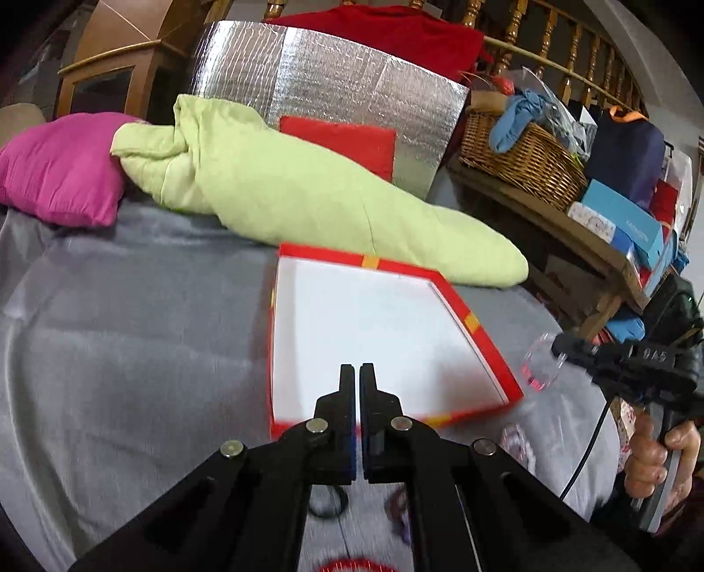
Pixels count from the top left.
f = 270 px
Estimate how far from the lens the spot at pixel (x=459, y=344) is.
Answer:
The distance between the lens and the spot at pixel (x=459, y=344) is 33.8 cm.
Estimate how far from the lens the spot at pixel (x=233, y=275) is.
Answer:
The distance between the lens and the spot at pixel (x=233, y=275) is 33.1 cm.
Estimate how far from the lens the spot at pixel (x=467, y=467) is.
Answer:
The distance between the lens and the spot at pixel (x=467, y=467) is 6.4 cm.
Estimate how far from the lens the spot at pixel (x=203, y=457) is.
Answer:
The distance between the lens and the spot at pixel (x=203, y=457) is 15.0 cm.
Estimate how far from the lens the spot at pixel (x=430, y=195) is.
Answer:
The distance between the lens and the spot at pixel (x=430, y=195) is 107.4 cm.
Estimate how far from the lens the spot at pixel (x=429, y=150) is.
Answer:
The distance between the lens and the spot at pixel (x=429, y=150) is 90.4 cm.
